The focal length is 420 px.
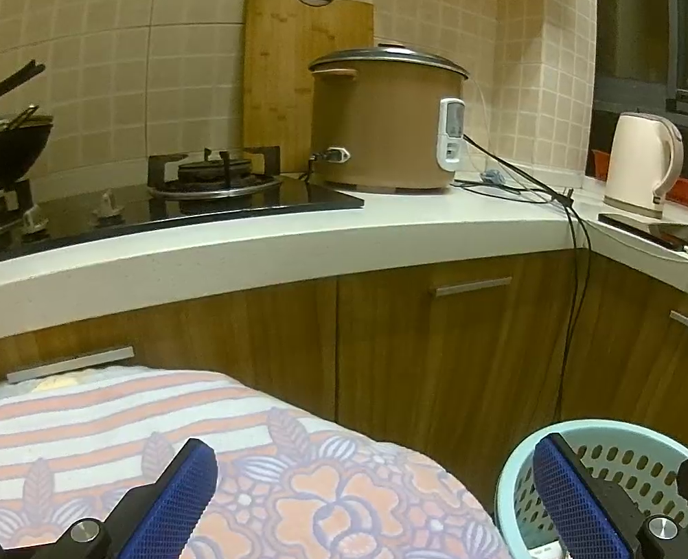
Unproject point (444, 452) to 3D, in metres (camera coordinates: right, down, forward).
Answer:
(0.172, 0.297, 0.667)

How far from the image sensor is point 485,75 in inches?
43.73

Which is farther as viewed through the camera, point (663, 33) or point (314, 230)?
point (663, 33)

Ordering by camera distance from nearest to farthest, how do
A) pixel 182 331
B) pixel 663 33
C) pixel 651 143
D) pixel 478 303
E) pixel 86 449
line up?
pixel 86 449, pixel 182 331, pixel 478 303, pixel 651 143, pixel 663 33

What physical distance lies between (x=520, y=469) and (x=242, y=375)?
0.300 meters

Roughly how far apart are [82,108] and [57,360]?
642mm

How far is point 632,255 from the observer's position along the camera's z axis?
0.529m

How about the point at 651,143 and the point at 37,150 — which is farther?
the point at 651,143

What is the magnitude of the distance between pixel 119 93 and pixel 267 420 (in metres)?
0.789

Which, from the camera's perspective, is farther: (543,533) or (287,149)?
(287,149)

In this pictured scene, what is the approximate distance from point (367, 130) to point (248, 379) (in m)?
0.398

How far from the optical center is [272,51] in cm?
82.0

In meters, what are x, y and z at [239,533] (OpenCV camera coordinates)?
(-0.063, 0.144, 0.205)

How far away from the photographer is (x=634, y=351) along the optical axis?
1.815 ft

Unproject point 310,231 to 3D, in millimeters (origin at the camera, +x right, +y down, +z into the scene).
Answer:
(-32, -47, 408)

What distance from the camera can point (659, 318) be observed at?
507 millimetres

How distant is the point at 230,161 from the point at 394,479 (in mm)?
532

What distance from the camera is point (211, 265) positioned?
1.222 feet

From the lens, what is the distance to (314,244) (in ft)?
1.356

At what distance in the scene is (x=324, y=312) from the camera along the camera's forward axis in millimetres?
462

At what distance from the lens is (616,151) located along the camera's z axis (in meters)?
0.809

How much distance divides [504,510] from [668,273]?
44.1 cm

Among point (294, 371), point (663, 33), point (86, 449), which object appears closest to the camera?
point (86, 449)
